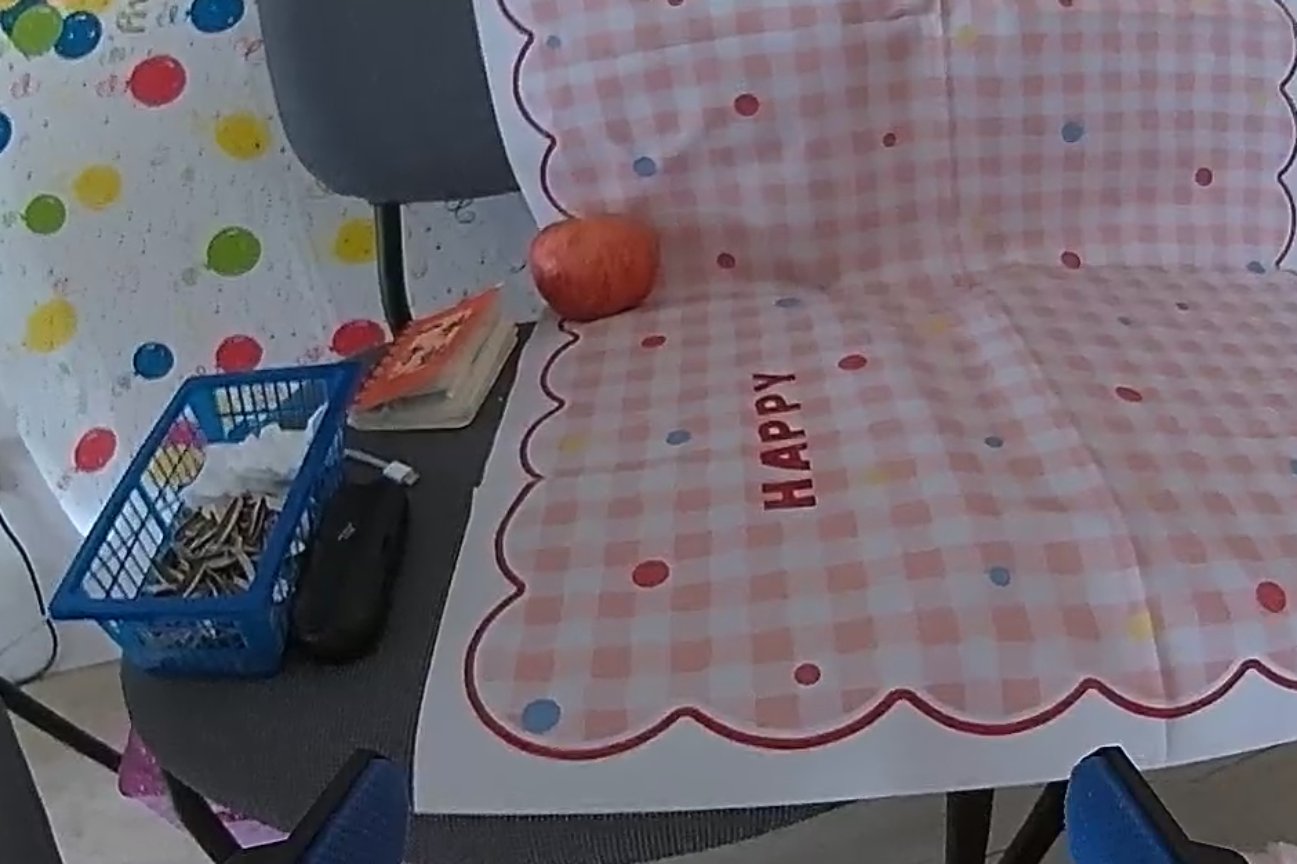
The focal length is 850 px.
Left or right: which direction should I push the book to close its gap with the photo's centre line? right
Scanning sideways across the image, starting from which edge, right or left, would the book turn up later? right
